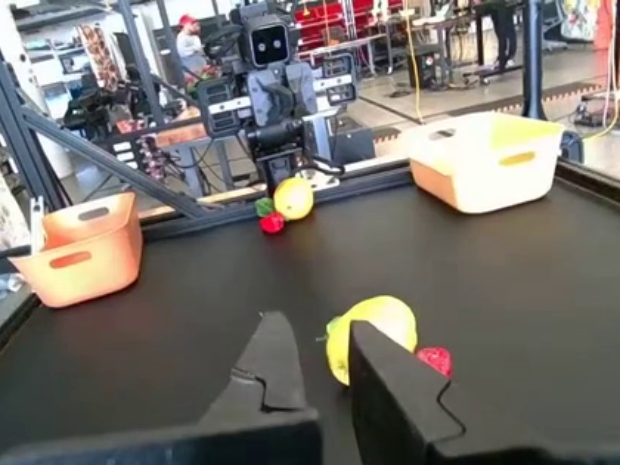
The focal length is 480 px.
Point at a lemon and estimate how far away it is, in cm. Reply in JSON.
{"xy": [294, 198], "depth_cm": 67.7}
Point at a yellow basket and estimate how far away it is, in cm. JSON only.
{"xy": [484, 154], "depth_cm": 54.2}
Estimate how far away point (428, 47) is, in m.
4.419
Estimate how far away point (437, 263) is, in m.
0.491
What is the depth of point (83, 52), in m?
3.980
